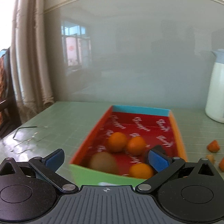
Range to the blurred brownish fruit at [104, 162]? 0.185 m
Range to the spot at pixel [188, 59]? 0.426 m
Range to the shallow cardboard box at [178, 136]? 0.222 m
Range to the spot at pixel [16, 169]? 0.063 m
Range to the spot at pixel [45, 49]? 0.535 m
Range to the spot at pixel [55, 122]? 0.409 m
